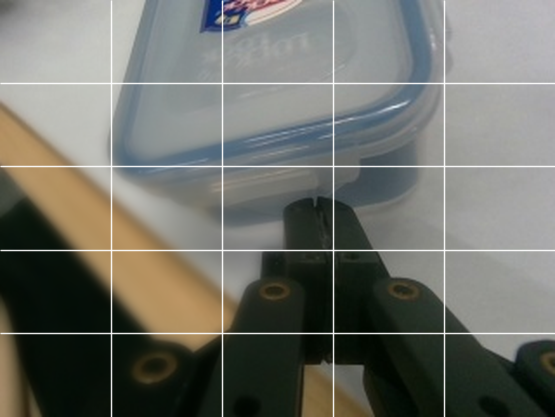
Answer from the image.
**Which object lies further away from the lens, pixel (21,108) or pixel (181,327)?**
pixel (21,108)

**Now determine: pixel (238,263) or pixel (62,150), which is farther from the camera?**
Pixel (62,150), it's more distant.

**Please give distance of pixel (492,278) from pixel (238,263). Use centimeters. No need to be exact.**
They're about 9 centimetres apart.

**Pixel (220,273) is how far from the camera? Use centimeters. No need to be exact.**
It's roughly 15 centimetres from the lens.

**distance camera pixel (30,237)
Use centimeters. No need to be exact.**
I'd estimate 34 centimetres.

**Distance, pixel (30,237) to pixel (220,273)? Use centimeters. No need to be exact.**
Close to 27 centimetres.

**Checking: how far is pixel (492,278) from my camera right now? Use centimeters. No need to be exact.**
12 centimetres.

